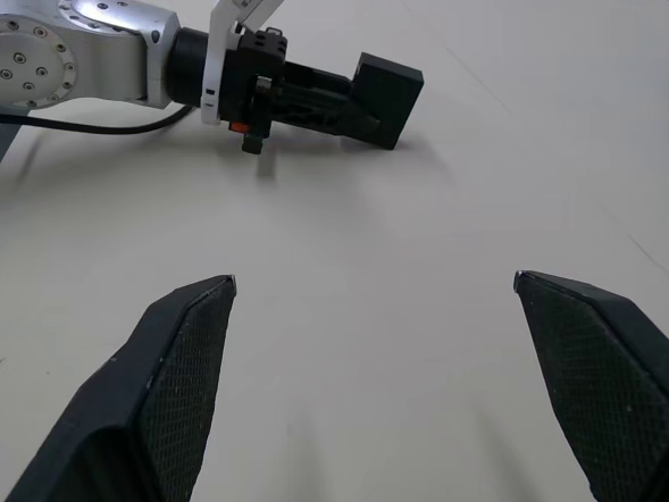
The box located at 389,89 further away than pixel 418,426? yep
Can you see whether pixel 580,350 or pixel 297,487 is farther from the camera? Of pixel 580,350 and pixel 297,487, the one farther from the camera is pixel 297,487.
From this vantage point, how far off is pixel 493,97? Relative to the camera, pixel 493,97 sits at a depth of 39.3 centimetres.
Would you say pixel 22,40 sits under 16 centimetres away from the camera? nope
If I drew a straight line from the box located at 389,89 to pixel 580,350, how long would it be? The segment joining the box located at 389,89 and pixel 580,350 has a length of 24.2 centimetres.
